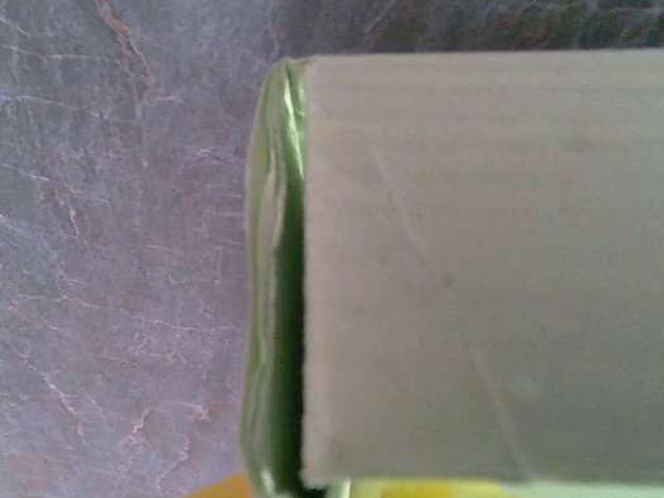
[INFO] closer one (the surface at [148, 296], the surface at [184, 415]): The surface at [148, 296].
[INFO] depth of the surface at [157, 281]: 0.127 meters.
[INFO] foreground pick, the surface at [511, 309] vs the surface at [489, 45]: The surface at [511, 309].
